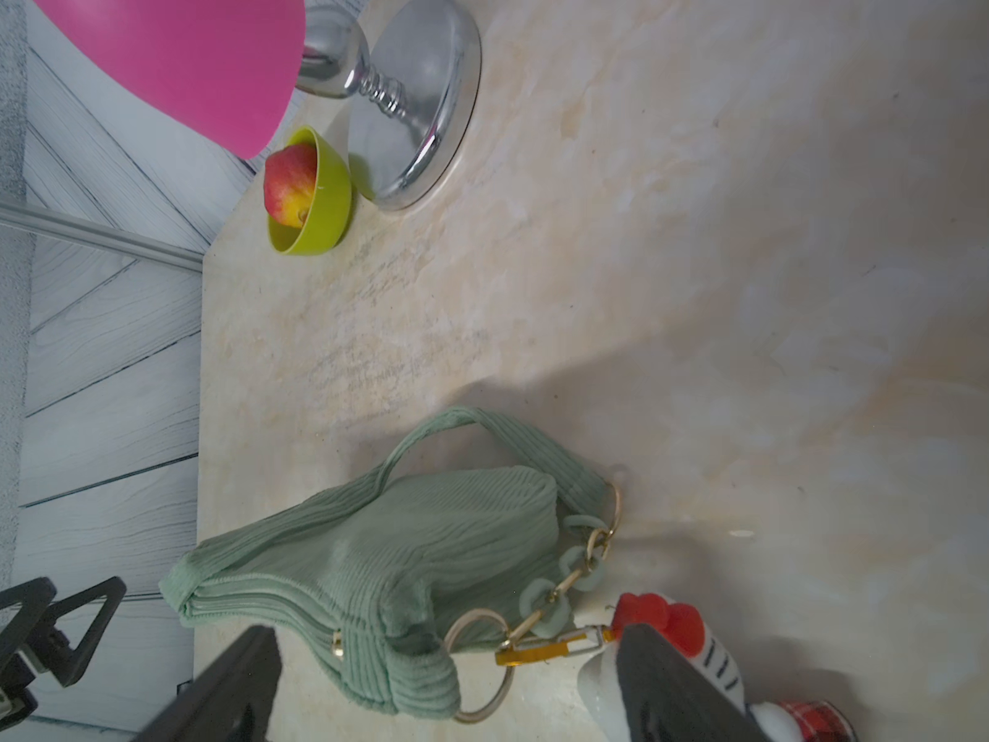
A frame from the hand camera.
- From the tips of the fingers, how far forward along the approach axis is the bag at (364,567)?
- 1.9 in
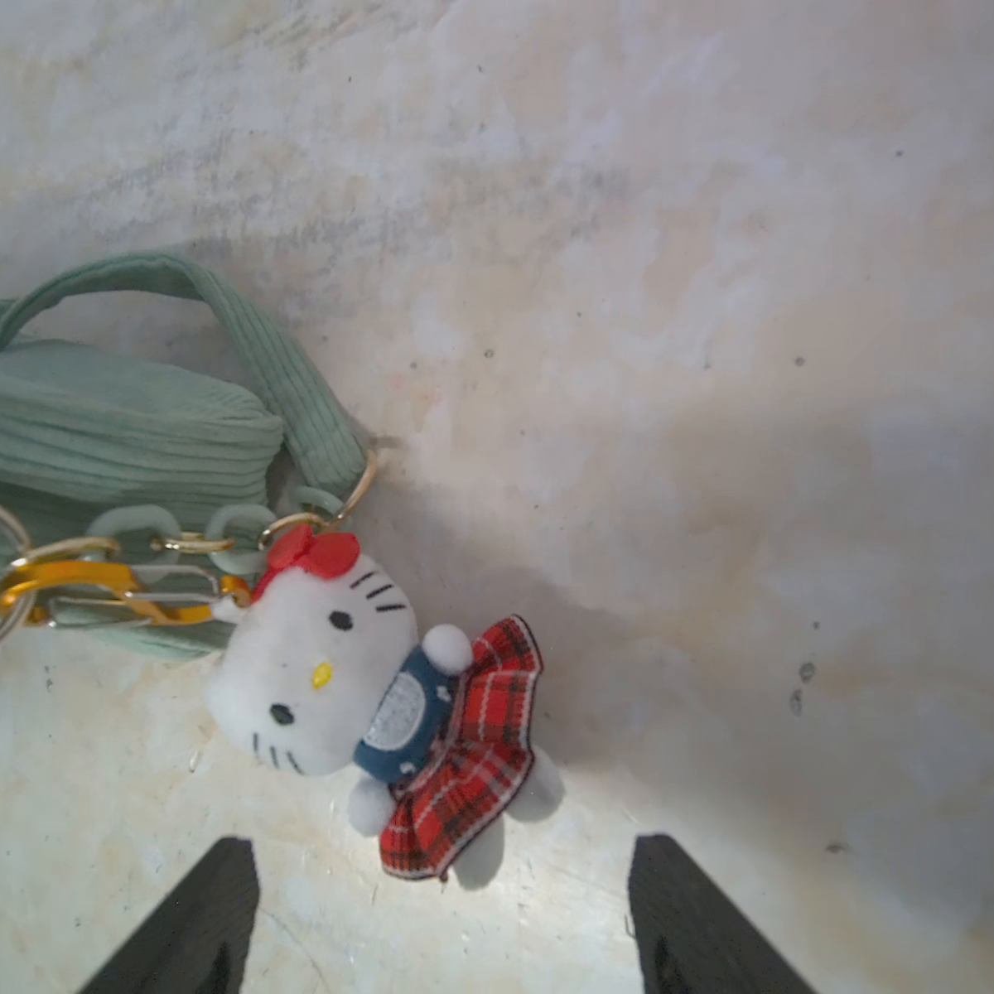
- From the tips of the fingers, how far forward along the approach axis is the plush cat keychain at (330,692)?
- 1.3 in
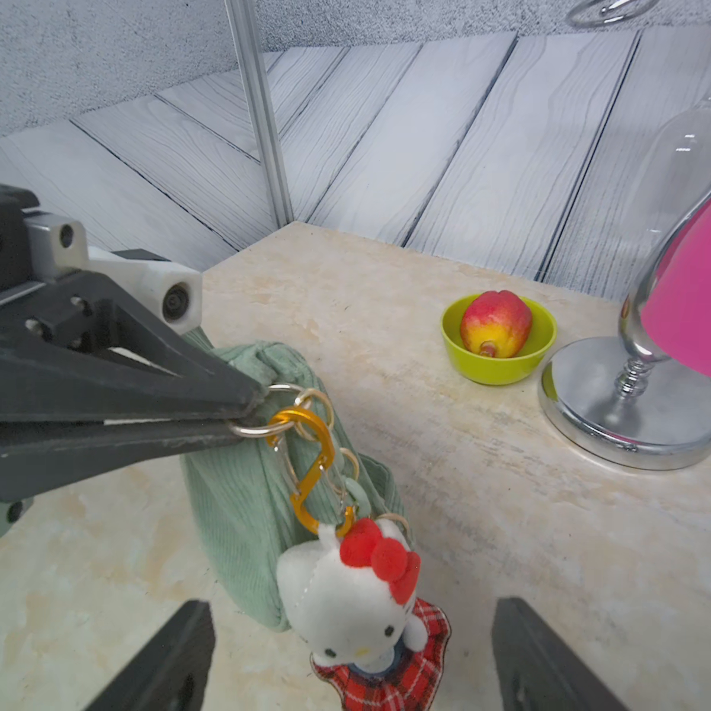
- From the tips of the fingers, how far forward along the approach axis is the red-yellow fruit?
- 11.7 in
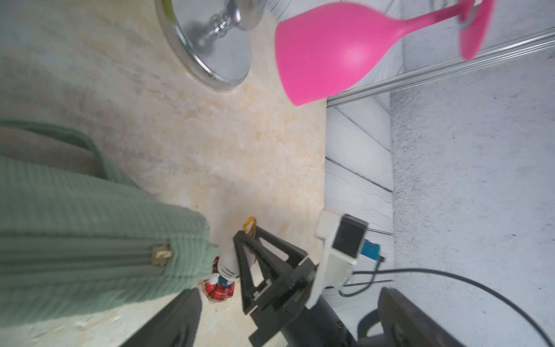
- From the tips of the fingers, how far forward along the approach axis is the strap at (68,135)?
- 4.0 in
